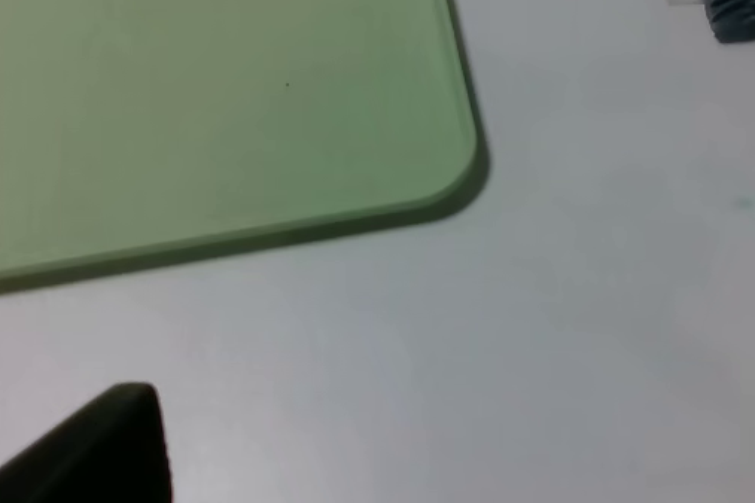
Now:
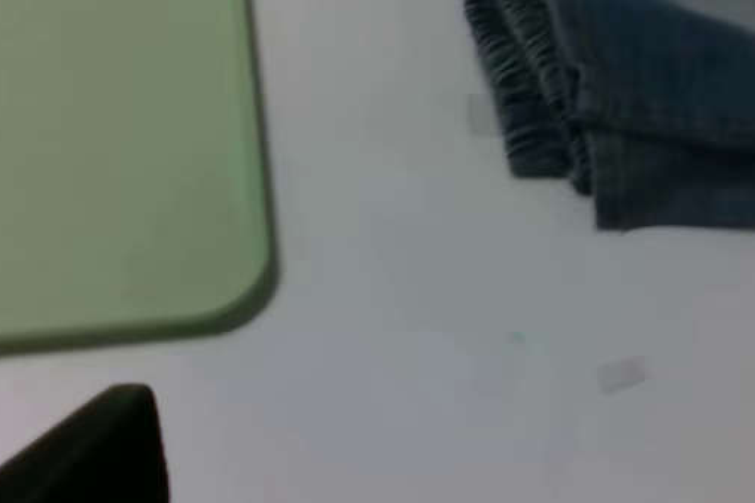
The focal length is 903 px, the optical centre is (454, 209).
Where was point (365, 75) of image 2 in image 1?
out of view
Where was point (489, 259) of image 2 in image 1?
[701, 128]
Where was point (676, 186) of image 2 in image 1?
out of view
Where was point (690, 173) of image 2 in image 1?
out of view
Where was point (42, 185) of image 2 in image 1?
[262, 98]
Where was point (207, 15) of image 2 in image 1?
out of view
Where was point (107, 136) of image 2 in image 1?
[314, 47]
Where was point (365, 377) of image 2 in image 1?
[583, 252]
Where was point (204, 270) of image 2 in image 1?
[416, 162]
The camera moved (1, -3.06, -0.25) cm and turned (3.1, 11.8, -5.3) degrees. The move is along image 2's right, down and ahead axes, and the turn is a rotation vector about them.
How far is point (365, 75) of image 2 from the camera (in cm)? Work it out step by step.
Match in image 1: out of view, so can't triangulate
Depth by eye ≈ 46.4 cm
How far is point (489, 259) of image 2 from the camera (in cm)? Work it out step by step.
Match in image 1: (701, 128)
Lens distortion: small
Corrected for the turn = (701, 128) rotated by (-3.1, -11.8, 5.3) degrees = (513, 193)
Parallax in y = 193 - 259 = -66 px
Pixels from centre = 193 - 209 = -16 px
Depth = (focal length × move down - pixels from centre × move ahead) / parallax = (903 × (-3.06) - (-16) × (-0.25)) / (-66) = (-2763.18 - 4) / (-66) = -2767.18 / (-66) = 41.9 cm
